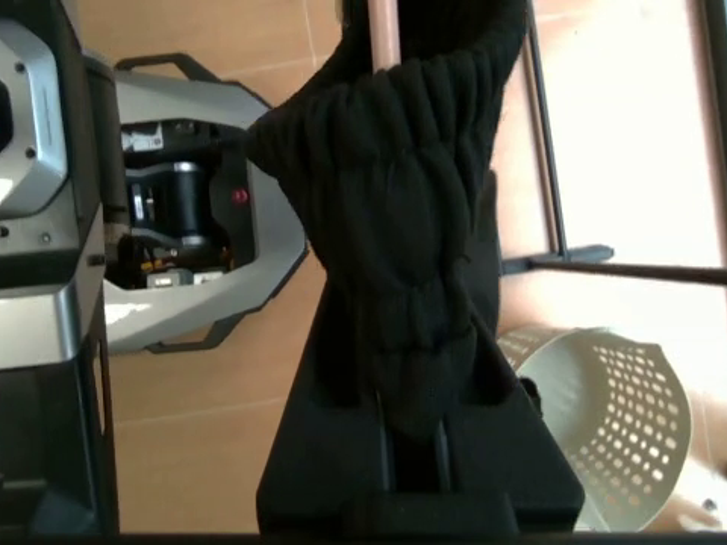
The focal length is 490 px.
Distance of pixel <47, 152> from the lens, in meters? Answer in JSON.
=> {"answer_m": 0.35}
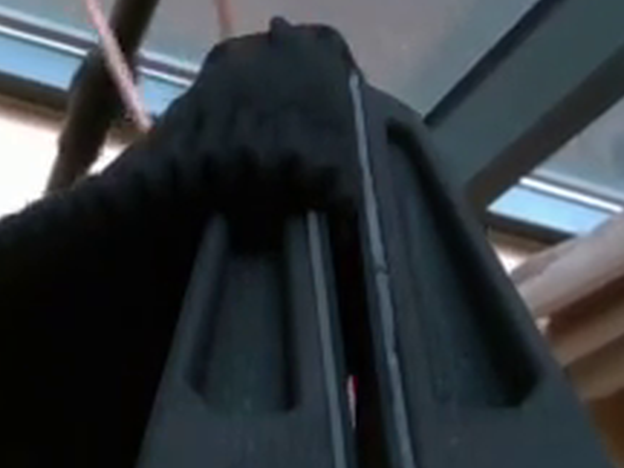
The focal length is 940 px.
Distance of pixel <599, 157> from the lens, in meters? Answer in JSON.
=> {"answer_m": 1.51}
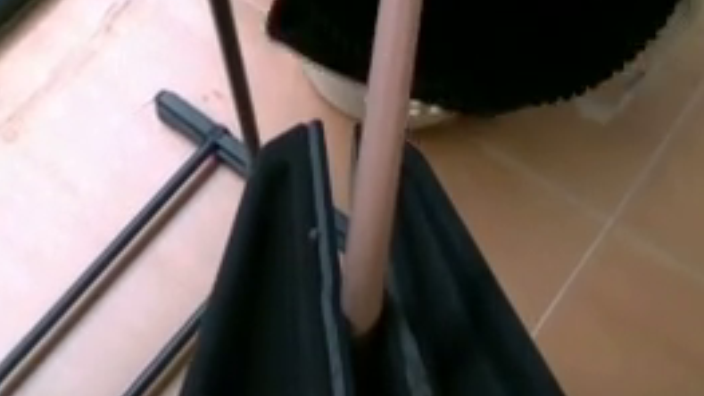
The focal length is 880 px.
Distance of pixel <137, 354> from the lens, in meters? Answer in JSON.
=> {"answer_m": 1.16}
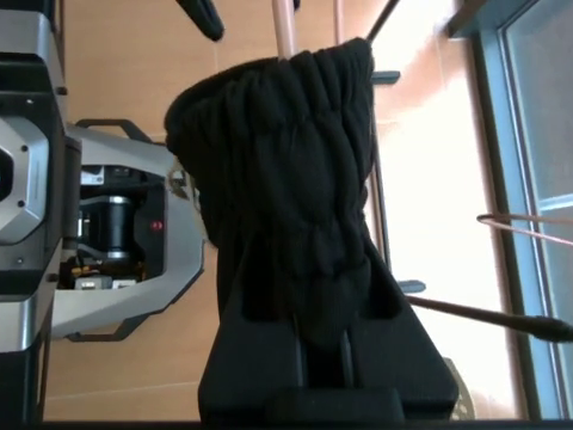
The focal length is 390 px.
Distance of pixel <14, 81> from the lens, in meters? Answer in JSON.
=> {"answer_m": 0.42}
